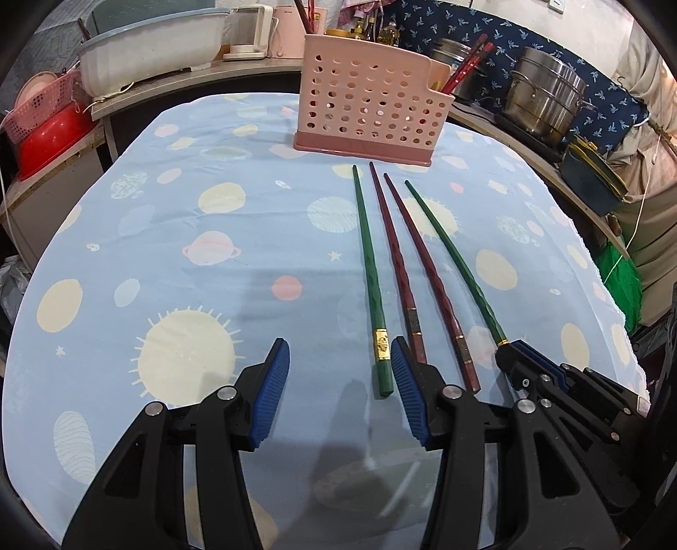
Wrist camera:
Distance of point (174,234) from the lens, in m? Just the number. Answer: 0.179
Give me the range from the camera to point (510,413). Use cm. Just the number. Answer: 6.2
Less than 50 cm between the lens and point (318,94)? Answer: Yes
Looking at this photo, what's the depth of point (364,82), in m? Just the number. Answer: 0.227
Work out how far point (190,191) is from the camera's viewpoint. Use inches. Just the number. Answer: 8.5
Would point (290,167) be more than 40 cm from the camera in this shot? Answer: No
